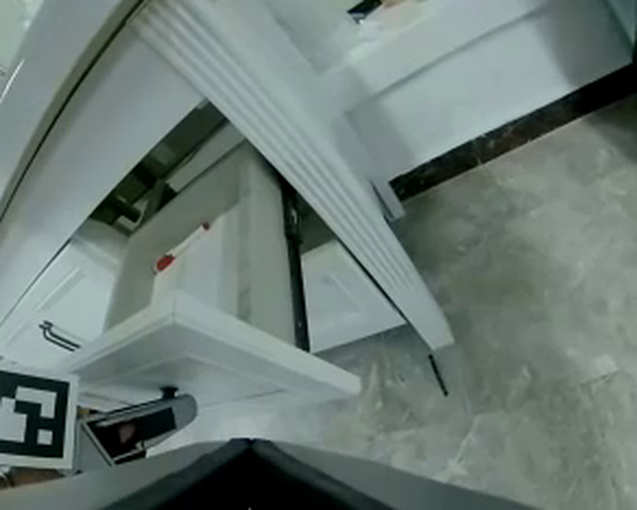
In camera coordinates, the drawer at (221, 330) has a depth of 18.7 centimetres.
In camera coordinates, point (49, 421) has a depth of 14.5 centimetres.
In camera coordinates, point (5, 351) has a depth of 59.9 centimetres.
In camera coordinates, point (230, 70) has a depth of 24.6 centimetres.
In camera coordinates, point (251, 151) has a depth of 33.6 centimetres.
